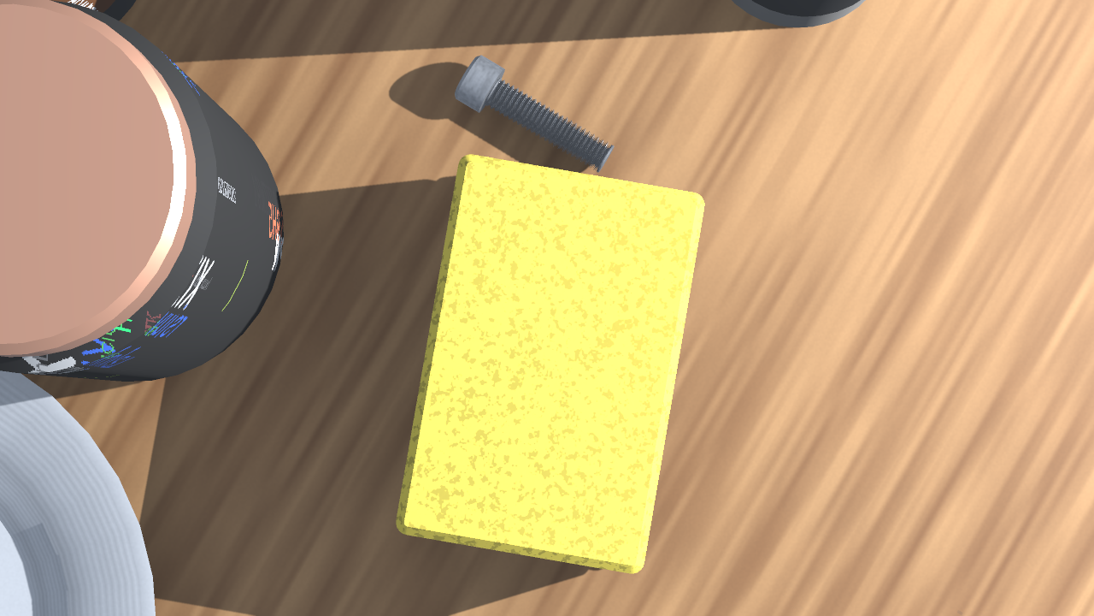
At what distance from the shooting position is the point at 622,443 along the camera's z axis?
0.48m

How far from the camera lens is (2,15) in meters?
0.39

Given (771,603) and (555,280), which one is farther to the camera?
(771,603)

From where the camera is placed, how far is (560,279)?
18.81 inches

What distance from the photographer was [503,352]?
47.7 cm

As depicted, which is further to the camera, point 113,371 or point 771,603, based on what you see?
point 771,603

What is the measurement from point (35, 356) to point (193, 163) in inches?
1.90

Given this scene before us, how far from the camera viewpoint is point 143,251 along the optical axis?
38.8 centimetres

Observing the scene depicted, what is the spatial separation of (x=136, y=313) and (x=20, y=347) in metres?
0.03

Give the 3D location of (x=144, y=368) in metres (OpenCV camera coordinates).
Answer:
(-0.088, 0.013, 0.462)

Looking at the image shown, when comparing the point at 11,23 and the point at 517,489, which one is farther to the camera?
the point at 517,489

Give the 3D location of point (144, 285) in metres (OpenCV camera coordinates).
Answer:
(-0.075, -0.004, 0.389)

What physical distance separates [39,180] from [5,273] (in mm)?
18

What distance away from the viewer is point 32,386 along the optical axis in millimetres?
501

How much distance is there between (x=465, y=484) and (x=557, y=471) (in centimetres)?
2.1

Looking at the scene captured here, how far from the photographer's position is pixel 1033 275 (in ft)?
1.70

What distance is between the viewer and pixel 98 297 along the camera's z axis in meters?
0.39
